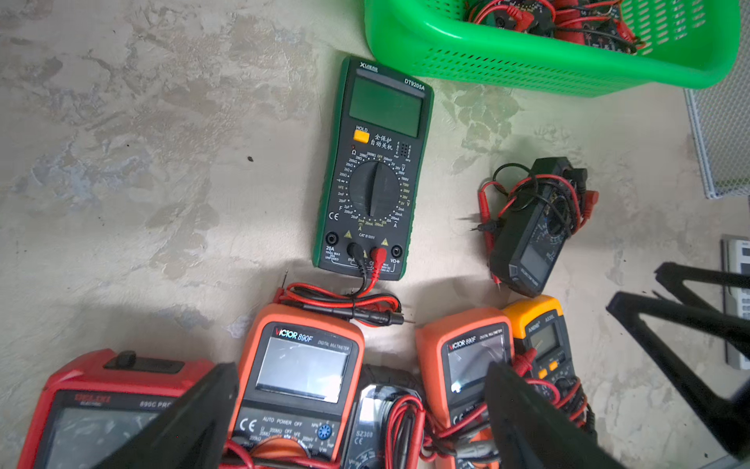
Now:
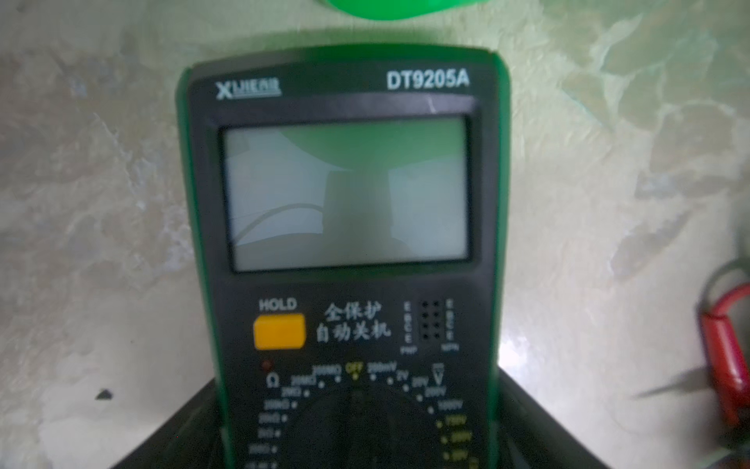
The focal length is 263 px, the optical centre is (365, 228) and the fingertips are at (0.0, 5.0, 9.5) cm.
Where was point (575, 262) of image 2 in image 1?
[441, 162]
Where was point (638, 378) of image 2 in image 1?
[458, 212]
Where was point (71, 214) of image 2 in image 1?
[260, 80]
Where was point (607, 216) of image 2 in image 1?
[452, 149]
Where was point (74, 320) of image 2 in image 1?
[246, 122]
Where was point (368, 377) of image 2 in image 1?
[383, 160]
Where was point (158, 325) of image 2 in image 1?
[282, 135]
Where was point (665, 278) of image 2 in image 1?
[468, 177]
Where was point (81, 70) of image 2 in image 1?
[281, 32]
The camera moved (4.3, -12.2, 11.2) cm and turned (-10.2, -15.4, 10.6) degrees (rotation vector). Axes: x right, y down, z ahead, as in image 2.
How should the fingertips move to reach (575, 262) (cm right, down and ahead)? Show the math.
In image 1: (441, 162)
Lens distortion: small
Without the rotation = (441, 162) rotated by (10.2, 15.4, -10.6) degrees = (513, 74)
Parallax in y = 74 - 262 = -188 px
Pixels from centre = 74 - 228 = -154 px
Depth = (focal length · move down - pixels from centre · move ahead) / parallax = (263 · (-12.2) - (-154) · 11.2) / (-188) = (-3208.6 - (-1724.8)) / (-188) = -1483.8 / (-188) = 7.9 cm
Right of the camera = (x - centre x) · depth / focal length = (575 - 365) · 7.9 / 263 = 6.3 cm
Down from the camera = (y - centre y) · depth / focal length = (262 - 228) · 7.9 / 263 = 1.0 cm
From the fingertips = (right, down, depth) - fingertips = (6.3, 1.0, 7.9) - (0.0, 5.0, 9.5) = (6.3, -4.0, -1.6) cm
Between the fingers? no
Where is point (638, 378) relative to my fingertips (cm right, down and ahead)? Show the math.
In image 1: (458, 212)
Lens distortion: small
Without the rotation = (458, 212) rotated by (10.2, 15.4, -10.6) degrees = (543, 130)
Parallax in y = 130 - 378 = -248 px
Pixels from centre = 130 - 228 = -98 px
Depth = (focal length · move down - pixels from centre · move ahead) / parallax = (263 · (-12.2) - (-98) · 11.2) / (-248) = (-3208.6 - (-1097.6)) / (-248) = -2111 / (-248) = 8.5 cm
Right of the camera ≈ 8.9 cm
Down from the camera ≈ 4.6 cm
From the fingertips = (right, down, depth) - fingertips = (8.9, 4.6, 8.5) - (0.0, 5.0, 9.5) = (8.9, -0.4, -1.0) cm
Between the fingers? no
